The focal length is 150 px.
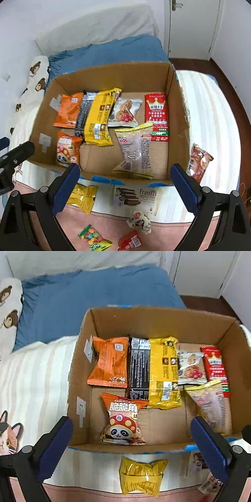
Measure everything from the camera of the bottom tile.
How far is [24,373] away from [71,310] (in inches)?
29.47

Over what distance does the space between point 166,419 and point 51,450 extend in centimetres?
21.7

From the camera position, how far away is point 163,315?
0.254 metres

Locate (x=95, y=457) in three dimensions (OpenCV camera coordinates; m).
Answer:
(-0.053, 0.140, 0.235)

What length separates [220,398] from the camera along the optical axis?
228 mm

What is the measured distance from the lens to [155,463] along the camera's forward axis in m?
0.225

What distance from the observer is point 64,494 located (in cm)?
20.5

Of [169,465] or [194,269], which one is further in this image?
[194,269]

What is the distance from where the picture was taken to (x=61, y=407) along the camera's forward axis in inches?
10.42

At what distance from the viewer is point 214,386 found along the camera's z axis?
0.247 meters

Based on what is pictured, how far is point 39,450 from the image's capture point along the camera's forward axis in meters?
0.065

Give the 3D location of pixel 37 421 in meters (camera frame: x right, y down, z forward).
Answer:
(-0.170, 0.087, 0.250)

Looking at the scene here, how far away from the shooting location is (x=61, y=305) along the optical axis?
2.983 ft

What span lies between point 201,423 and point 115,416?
0.153 meters

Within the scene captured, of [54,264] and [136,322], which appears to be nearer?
[136,322]

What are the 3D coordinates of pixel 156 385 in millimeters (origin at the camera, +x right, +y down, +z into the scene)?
(51, 14, 249)

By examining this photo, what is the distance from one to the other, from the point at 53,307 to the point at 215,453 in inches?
44.41

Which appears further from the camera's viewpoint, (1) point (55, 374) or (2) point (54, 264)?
(2) point (54, 264)

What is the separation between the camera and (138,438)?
226mm

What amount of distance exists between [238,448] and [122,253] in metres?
1.493

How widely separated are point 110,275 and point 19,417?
121.8cm

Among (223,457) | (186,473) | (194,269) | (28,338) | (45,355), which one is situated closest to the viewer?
(223,457)

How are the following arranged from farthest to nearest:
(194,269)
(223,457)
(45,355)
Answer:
(194,269) → (45,355) → (223,457)
